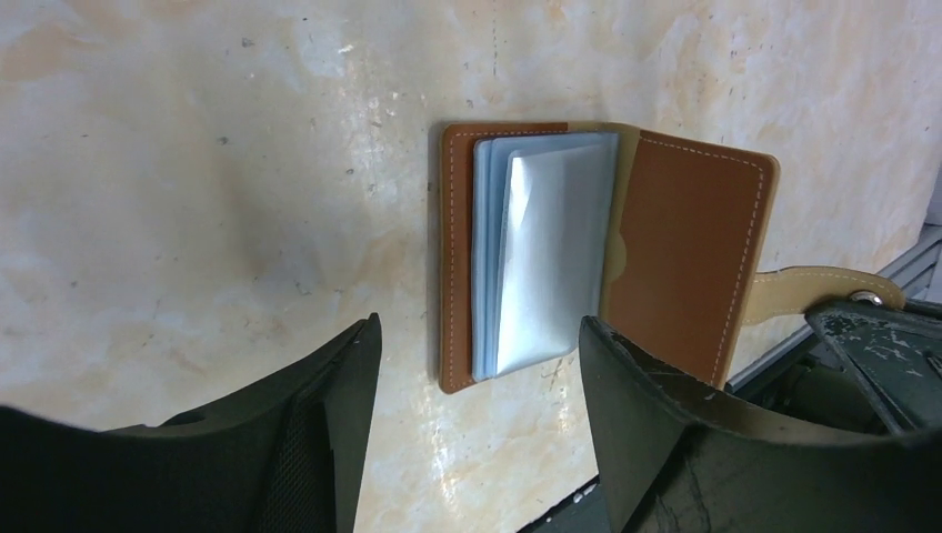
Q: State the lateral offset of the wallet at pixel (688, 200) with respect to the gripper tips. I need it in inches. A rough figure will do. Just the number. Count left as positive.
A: -3
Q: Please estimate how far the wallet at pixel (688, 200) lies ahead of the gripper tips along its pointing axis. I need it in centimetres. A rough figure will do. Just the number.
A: 4
